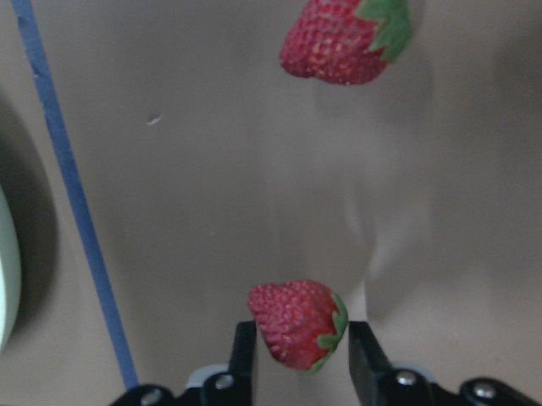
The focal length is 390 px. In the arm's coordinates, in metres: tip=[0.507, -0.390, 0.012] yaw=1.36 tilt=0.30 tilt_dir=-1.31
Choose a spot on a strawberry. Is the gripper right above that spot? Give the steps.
Strawberry: pixel (301, 317)
Where the gripper would land: (302, 345)
Error right in the picture ≈ 0.003 m
Error up in the picture ≈ 0.022 m
Picture right, in the arm's axes = (cos(yaw), sin(yaw)) = (cos(1.36), sin(1.36)) = (0.209, 0.978)
Picture up, in the arm's axes = (-sin(yaw), cos(yaw)) = (-0.978, 0.209)
Move = error right × picture right + error up × picture up = 0.003 × (0.209, 0.978) + 0.022 × (-0.978, 0.209) = (-0.021, 0.008) m
Target = tip + move = (0.507, -0.390) + (-0.021, 0.008) = (0.486, -0.382) m
Length of the move = √((-0.021)² + 0.008²) = 0.022 m
Lined up (within 0.02 m)? 0.022 ≥ 0.02, so no
